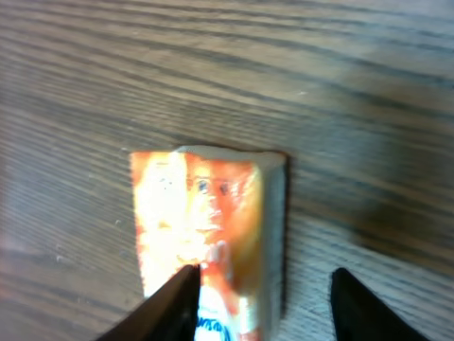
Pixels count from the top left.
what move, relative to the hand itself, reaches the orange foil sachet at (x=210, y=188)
Move 1.9 centimeters to the left, 2.4 centimeters up and 1.6 centimeters forward.
